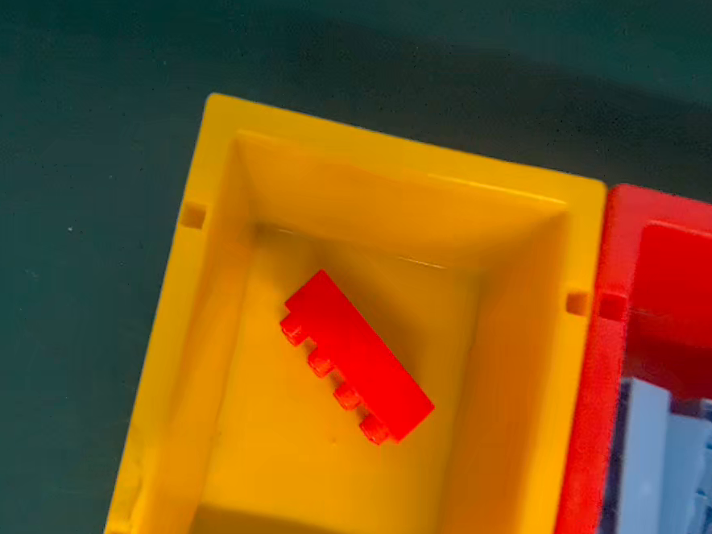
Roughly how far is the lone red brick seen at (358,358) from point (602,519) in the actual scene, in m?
0.094 m
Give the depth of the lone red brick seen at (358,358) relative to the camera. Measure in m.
0.204 m or so.
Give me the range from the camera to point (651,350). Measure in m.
I'd say 0.239 m.
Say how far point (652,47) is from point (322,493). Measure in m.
It's about 0.237 m.
